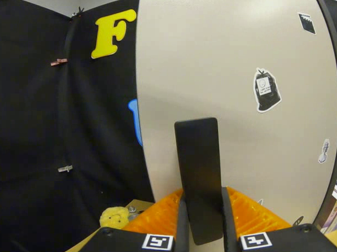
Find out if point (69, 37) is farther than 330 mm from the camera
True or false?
true
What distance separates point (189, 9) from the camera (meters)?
0.13 m
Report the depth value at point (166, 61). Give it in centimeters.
14 cm
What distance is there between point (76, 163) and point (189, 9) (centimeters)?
94 cm
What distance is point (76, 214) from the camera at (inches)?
32 in
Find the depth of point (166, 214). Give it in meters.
0.11 m
